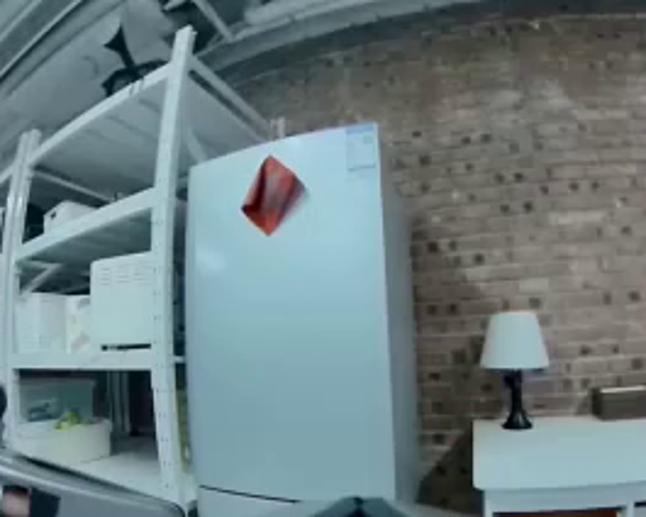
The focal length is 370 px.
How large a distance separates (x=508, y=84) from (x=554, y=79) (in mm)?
195

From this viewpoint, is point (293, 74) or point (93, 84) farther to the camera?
point (93, 84)

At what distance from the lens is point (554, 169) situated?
1214 mm

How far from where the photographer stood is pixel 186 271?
0.93 metres

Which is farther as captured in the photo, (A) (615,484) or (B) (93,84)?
(B) (93,84)

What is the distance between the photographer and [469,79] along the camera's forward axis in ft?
4.66

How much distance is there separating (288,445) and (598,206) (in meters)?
1.30

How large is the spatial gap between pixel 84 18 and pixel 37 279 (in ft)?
4.30

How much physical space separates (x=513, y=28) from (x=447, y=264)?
1131 mm

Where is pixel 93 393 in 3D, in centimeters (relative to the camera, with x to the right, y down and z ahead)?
(-119.1, 65.2, 167.5)

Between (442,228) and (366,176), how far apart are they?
63.1 cm

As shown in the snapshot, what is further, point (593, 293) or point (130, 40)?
point (130, 40)

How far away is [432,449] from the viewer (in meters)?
1.16

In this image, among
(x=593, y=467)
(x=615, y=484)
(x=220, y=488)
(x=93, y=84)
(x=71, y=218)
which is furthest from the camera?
(x=93, y=84)

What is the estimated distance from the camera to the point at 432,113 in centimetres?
144.2

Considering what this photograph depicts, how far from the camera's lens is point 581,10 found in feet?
4.27

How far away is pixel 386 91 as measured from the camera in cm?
154.6

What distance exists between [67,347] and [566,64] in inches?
85.70

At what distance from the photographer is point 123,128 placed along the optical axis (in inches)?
51.32

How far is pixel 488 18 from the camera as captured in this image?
4.782ft

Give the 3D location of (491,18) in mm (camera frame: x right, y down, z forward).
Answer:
(724, -1119, 1454)

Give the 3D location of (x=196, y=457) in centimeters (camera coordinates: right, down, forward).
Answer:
(-32.8, 48.4, 82.2)

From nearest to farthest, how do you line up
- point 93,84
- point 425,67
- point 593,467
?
point 593,467
point 425,67
point 93,84
